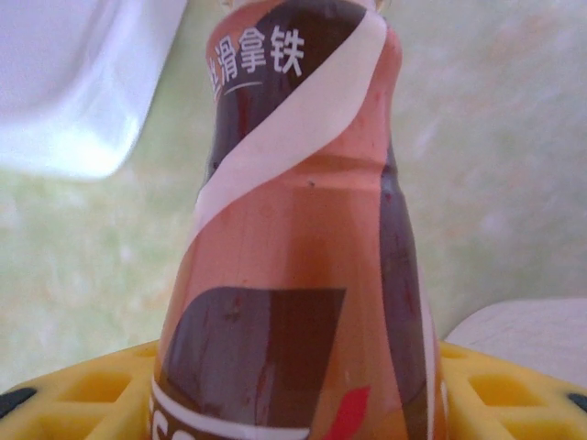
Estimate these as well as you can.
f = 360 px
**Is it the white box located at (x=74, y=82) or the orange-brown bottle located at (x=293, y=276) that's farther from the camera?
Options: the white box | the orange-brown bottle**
the white box

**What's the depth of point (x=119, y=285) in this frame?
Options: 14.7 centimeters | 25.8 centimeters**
25.8 centimeters

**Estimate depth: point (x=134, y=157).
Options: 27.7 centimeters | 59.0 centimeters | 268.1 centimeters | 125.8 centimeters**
27.7 centimeters

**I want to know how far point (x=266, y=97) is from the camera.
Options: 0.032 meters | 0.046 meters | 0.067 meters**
0.067 meters

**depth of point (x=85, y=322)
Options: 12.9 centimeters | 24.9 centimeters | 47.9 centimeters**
24.9 centimeters

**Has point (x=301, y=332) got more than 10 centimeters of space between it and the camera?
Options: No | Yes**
No

